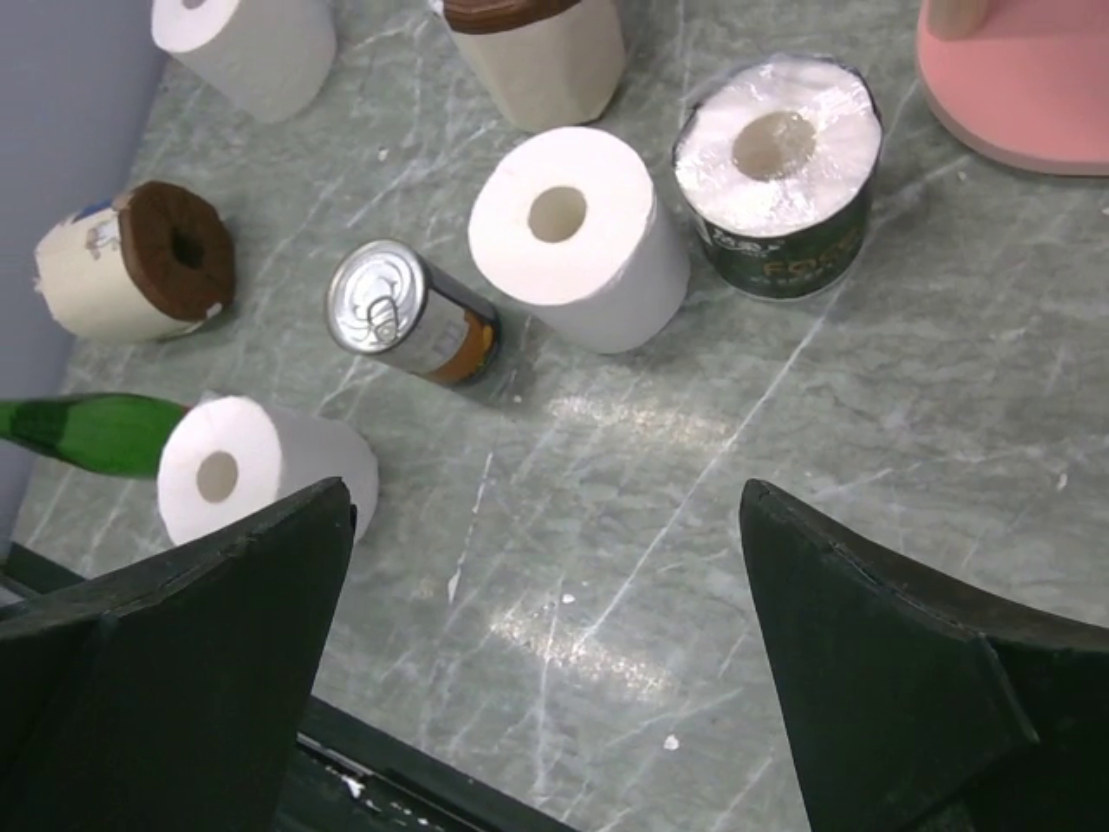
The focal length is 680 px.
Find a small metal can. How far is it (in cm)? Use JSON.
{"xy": [399, 311], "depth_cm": 40.9}
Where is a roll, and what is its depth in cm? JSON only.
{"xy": [576, 238], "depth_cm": 37.8}
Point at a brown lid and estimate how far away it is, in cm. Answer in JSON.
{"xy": [179, 250], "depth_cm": 57.0}
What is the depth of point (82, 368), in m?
0.679
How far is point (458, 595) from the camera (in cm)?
48.0
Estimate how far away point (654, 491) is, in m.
0.441
